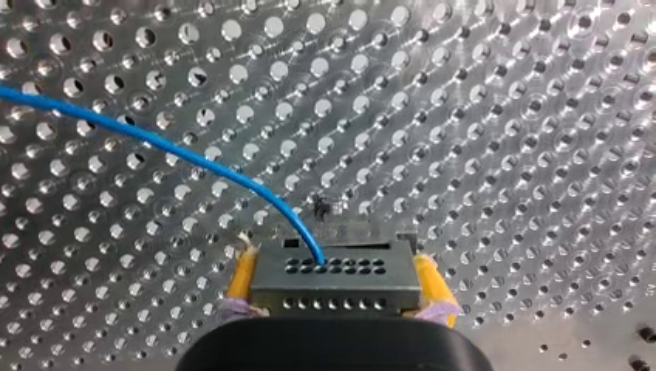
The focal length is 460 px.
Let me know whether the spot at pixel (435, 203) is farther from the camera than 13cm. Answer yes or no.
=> yes
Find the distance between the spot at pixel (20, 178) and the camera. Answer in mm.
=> Looks like 246mm.
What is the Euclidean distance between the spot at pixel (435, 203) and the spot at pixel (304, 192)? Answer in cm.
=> Somewhere around 7.7cm.
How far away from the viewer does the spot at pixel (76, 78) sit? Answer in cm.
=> About 22.6cm from the camera.
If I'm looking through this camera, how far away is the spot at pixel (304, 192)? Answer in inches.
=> That's 10.2in.
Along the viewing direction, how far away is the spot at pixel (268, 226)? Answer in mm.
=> Roughly 268mm from the viewpoint.
